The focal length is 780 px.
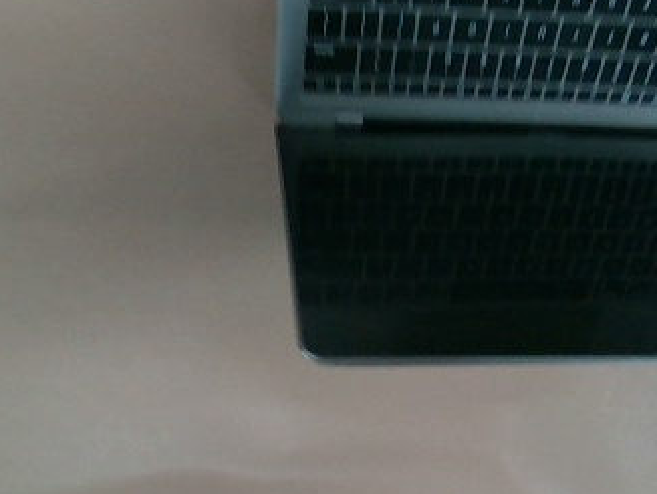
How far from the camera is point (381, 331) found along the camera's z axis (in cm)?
27.1

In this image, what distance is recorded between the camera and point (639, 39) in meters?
0.43

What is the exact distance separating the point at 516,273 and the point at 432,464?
0.33 metres

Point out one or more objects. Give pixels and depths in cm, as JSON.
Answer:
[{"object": "laptop", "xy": [563, 33], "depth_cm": 42.3}]

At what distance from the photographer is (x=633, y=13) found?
0.42 metres

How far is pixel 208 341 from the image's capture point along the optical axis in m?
0.51

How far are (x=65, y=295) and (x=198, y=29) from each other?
18.7 cm

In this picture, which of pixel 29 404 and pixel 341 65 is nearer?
pixel 341 65

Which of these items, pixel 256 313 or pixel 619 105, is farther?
pixel 256 313

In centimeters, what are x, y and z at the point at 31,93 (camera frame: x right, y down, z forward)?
(-15.6, -8.0, 41.1)

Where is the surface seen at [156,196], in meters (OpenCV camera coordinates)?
(-0.099, -0.029, 0.451)

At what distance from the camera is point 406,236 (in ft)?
1.10

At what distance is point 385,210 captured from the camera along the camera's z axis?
35.4cm

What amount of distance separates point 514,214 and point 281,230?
0.526ft

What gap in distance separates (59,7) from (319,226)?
0.18m

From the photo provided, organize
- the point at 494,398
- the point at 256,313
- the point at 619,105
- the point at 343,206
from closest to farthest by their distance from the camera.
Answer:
the point at 343,206 < the point at 619,105 < the point at 256,313 < the point at 494,398

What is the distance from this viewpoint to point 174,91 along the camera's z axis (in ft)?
1.37

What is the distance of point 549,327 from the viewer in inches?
11.10
